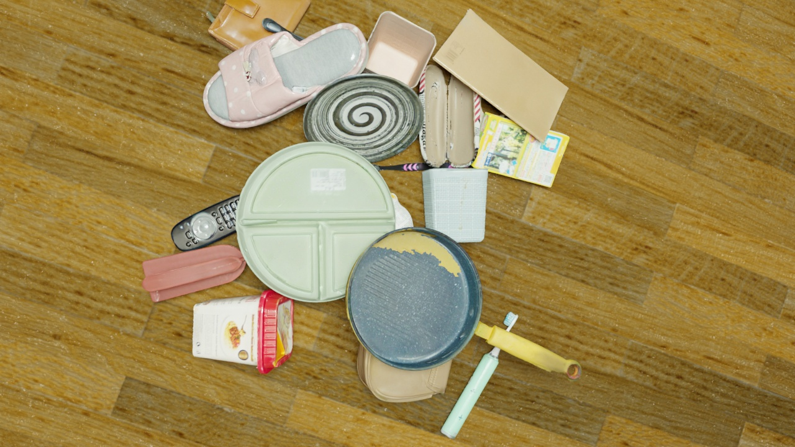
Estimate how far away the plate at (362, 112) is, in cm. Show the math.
Edges: (303, 119), (423, 119)
Real size parallel to the image plane ≈ 17.8 cm
Size in pixels = 423 - 303 = 120 px
Focal length ≈ 570 px
Distance = focal length × real size / size in pixels = 570 × 17.8 / 120 = 84.5 cm
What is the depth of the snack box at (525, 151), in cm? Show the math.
Edges: (479, 139), (560, 162)
Real size parallel to the image plane ≈ 13.4 cm
Size in pixels = √((560 - 479)² + (162 - 139)²) = 84 px
Distance = focal length × real size / size in pixels = 570 × 13.4 / 84 = 90.9 cm
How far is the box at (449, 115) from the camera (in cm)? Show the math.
Edges: (435, 65), (435, 167)
Real size parallel to the image plane ≈ 15.9 cm
Size in pixels = 167 - 65 = 102 px
Distance = focal length × real size / size in pixels = 570 × 15.9 / 102 = 88.9 cm
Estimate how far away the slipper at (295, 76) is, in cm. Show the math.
Edges: (204, 107), (362, 34)
Real size parallel to the image plane ≈ 25.0 cm
Size in pixels = √((362 - 204)² + (107 - 34)²) = 174 px
Distance = focal length × real size / size in pixels = 570 × 25.0 / 174 = 81.9 cm
